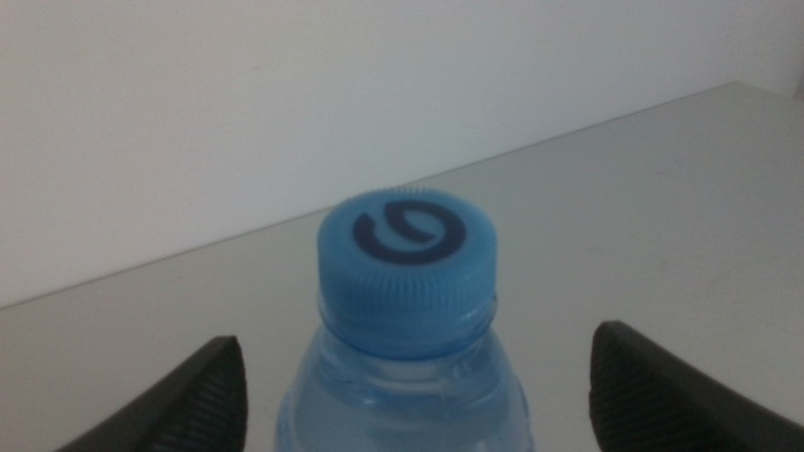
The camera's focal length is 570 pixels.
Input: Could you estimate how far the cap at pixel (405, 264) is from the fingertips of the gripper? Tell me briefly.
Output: Estimated at 22.6 centimetres.
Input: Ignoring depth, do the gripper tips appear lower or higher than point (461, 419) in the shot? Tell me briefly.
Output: In the shot, the gripper tips appear higher than point (461, 419).
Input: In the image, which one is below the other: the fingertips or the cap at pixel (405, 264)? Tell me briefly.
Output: In the image, the fingertips are below the cap at pixel (405, 264).
